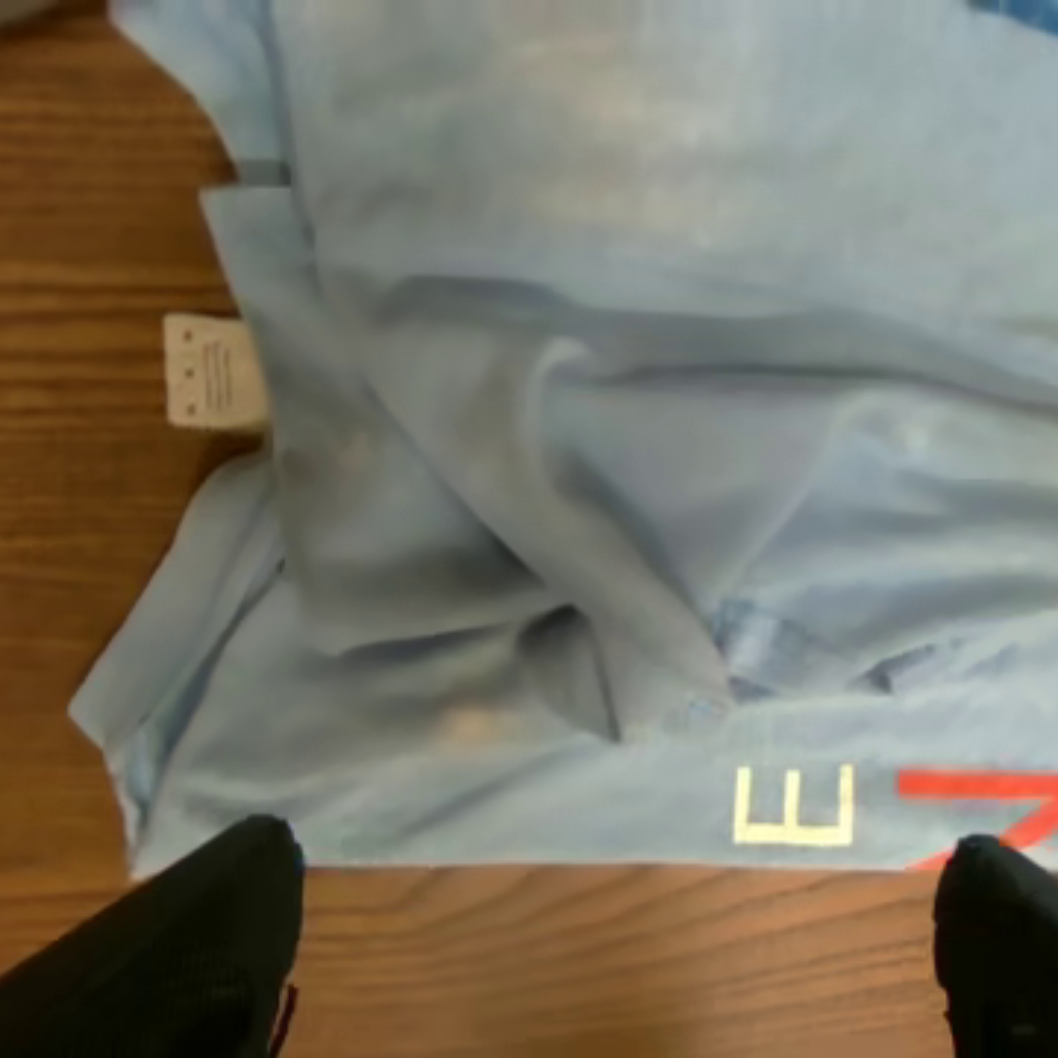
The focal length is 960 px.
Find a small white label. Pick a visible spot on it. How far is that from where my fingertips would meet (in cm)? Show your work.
Where the fingertips would meet: at (617, 869), depth ≈ 9.5 cm
Small white label: at (216, 395), depth ≈ 22.4 cm
Ahead = object depth - fingertip depth = 22.4 - 9.5 = 12.9 cm
Right of the fingertips ≈ -9.6 cm
Down from the fingertips ≈ -6.6 cm
Straight-line distance = √(ahead² + right² + down²) = √(12.9² + (-9.6)² + (-6.6)²) = 17.4 cm
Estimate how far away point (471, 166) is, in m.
0.206
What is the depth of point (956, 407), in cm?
22.7
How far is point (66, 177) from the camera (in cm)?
20.5
